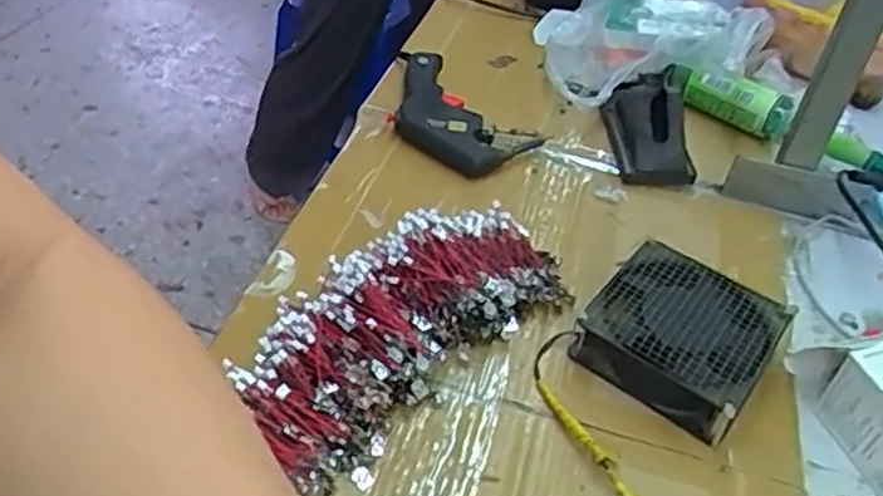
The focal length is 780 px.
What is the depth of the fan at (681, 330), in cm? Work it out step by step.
Endpoints: (594, 295), (756, 384)
Real span ~ 13.5 cm
Span in pixels = sqrt((756 - 594)**2 + (384 - 295)**2) = 185 px
Depth = focal length * real span / span in pixels = 780 * 13.5 / 185 = 56.9 cm
